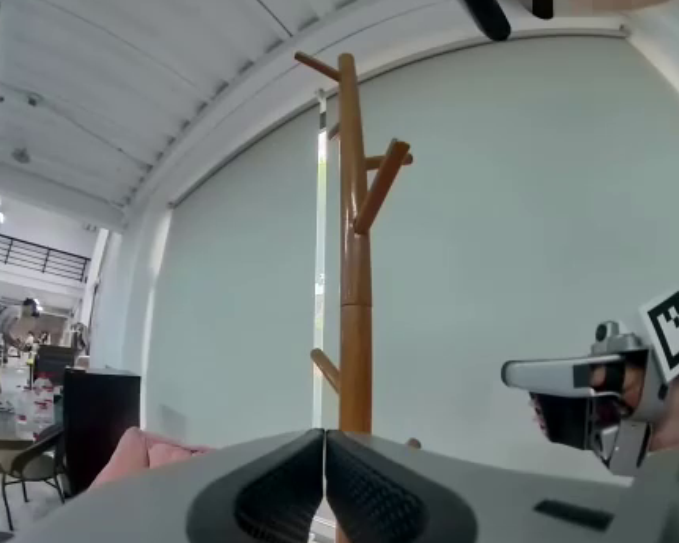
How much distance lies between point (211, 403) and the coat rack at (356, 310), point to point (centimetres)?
116.9 cm
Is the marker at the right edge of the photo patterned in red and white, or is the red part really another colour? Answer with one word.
Black
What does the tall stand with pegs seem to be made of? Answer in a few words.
Brown wood
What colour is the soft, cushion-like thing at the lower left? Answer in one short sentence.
It is pink.
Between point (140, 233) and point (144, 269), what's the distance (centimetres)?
37.3 cm
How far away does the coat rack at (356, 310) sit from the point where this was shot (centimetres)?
22.5 cm
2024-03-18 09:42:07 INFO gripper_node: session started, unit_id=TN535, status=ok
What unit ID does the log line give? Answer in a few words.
TN535
